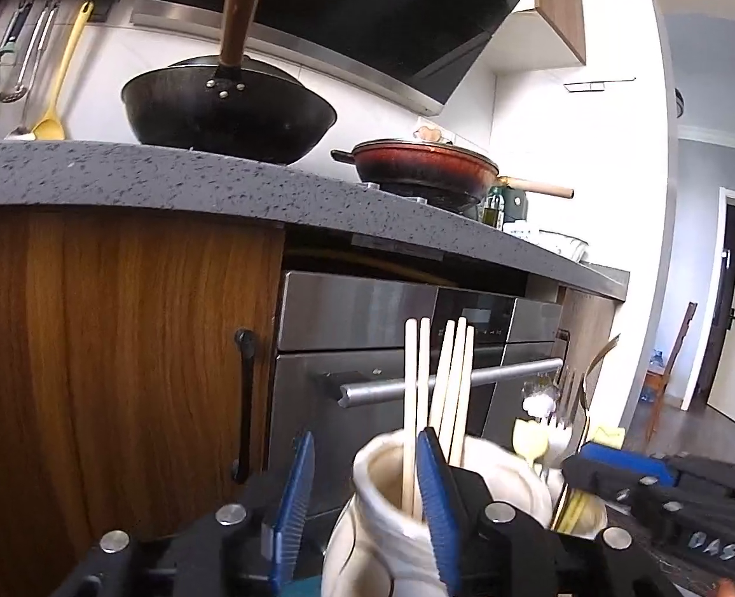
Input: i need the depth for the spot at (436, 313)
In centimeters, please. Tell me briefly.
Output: About 47.1 cm from the camera.
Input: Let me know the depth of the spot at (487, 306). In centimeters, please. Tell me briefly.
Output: It's about 54.3 cm away.
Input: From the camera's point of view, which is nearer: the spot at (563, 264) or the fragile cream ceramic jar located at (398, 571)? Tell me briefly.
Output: The fragile cream ceramic jar located at (398, 571).
